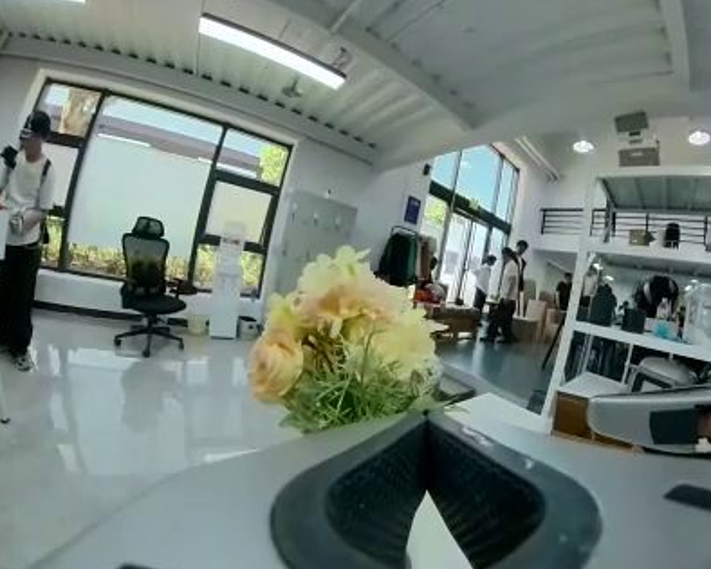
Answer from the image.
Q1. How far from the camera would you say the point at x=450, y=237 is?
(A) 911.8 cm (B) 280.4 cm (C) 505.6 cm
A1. (C)

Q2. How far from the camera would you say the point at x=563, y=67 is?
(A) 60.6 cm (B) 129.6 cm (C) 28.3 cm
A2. (B)

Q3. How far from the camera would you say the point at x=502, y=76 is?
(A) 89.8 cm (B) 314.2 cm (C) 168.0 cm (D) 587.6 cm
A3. (C)

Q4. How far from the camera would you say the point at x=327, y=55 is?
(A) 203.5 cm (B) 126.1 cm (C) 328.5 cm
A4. (A)

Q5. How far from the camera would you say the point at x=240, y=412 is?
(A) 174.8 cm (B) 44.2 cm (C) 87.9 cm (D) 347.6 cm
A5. (A)

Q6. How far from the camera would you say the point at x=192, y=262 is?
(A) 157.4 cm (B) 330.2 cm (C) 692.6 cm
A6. (B)

